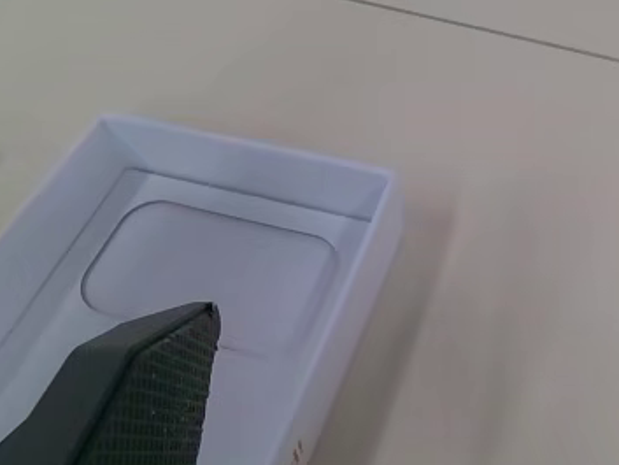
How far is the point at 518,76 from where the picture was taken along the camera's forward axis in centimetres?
26.2

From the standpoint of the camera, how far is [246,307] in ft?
0.710

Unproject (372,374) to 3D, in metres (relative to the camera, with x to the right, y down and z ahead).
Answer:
(0.018, 0.040, 0.195)

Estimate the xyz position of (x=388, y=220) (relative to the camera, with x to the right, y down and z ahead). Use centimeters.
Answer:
(2.3, -0.3, 20.1)

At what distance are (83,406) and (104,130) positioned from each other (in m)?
0.188

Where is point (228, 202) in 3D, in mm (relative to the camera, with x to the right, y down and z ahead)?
(-27, -10, 241)

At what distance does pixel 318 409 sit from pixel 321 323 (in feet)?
0.124

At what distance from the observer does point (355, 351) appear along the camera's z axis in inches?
7.69

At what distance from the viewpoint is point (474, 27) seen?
283mm

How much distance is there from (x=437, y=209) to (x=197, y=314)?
142 mm

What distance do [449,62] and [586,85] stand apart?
0.053 metres

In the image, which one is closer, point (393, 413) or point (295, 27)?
point (393, 413)

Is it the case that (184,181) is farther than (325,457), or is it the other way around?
(184,181)

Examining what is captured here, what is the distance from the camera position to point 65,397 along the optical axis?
7.0cm

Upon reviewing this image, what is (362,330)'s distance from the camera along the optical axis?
197 millimetres

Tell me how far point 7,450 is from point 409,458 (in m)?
0.131

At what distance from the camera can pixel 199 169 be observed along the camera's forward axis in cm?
24.1

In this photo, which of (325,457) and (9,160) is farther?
(9,160)

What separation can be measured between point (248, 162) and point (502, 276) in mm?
89

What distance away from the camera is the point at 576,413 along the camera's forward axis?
17.7 cm

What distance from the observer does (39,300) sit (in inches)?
8.88
